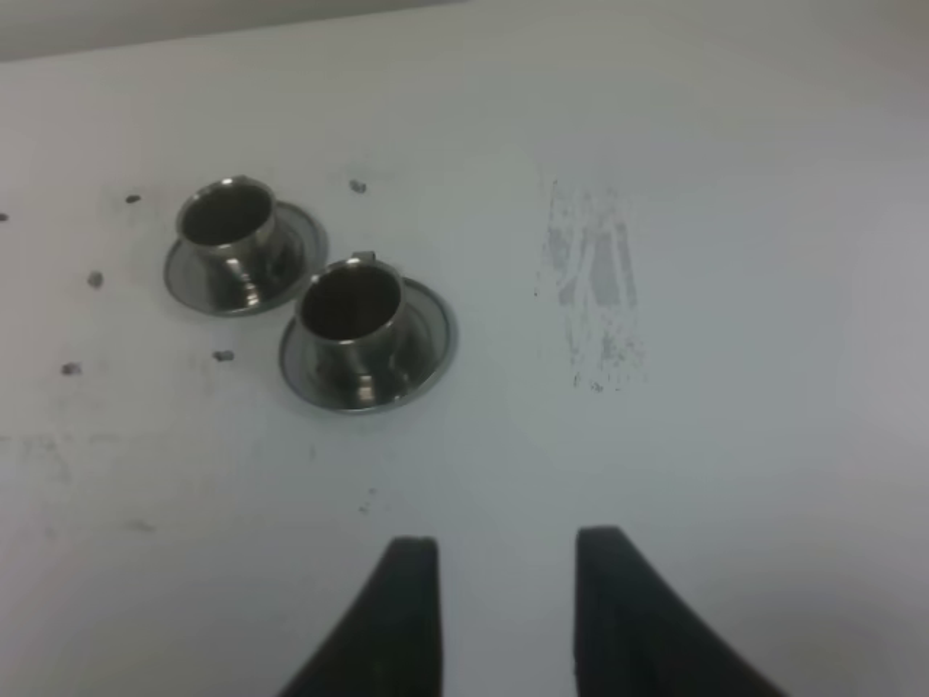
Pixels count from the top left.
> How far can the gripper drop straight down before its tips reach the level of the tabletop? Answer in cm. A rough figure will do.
The fingertips are 25 centimeters off the tabletop.
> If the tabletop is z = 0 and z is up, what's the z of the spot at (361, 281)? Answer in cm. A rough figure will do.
Relative to the tabletop, the height of the spot at (361, 281) is 4 centimeters.
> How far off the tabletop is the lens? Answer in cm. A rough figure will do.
The lens's height over the tabletop is 36 centimeters.
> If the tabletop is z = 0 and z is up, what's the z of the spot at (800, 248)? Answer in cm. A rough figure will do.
Relative to the tabletop, the height of the spot at (800, 248) is 0 centimeters.
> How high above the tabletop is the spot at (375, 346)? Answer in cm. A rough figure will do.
Relative to the tabletop, the height of the spot at (375, 346) is 3 centimeters.
